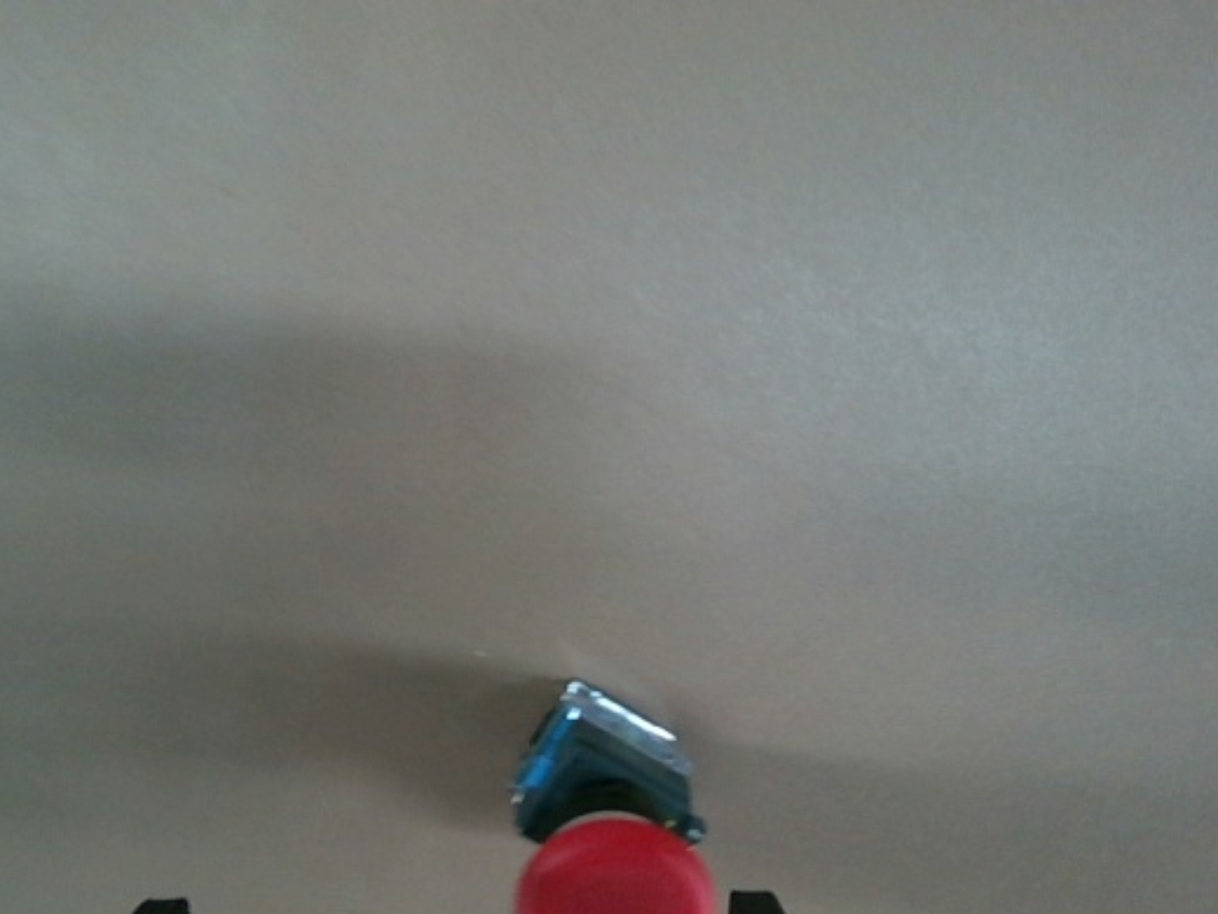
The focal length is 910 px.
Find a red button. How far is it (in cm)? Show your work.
Location: (612, 896)
Edges: (516, 908), (713, 908)
Size in pixels = 713 − 516 = 197 px
True size ≈ 3.7 cm
Depth = focal length × true size ÷ size in pixels = 910 × 3.7 ÷ 197 = 17.1 cm
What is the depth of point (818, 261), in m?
0.21
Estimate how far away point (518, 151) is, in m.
0.21
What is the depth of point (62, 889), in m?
0.26
